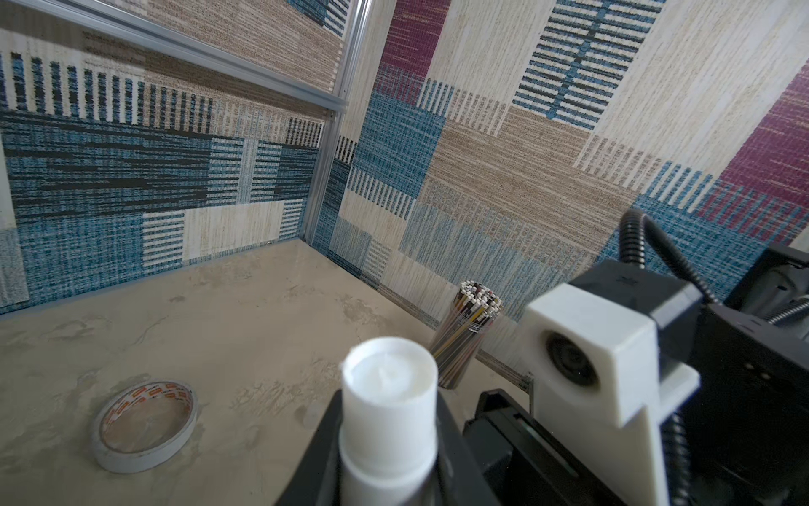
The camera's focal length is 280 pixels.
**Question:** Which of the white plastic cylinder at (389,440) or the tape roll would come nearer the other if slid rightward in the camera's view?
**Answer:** The tape roll

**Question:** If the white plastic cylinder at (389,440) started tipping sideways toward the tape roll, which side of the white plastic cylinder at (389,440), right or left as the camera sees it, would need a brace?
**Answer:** Left

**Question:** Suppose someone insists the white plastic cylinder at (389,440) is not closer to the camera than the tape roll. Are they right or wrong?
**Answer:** Wrong

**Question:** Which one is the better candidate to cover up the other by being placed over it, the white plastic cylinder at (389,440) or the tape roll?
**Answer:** The tape roll

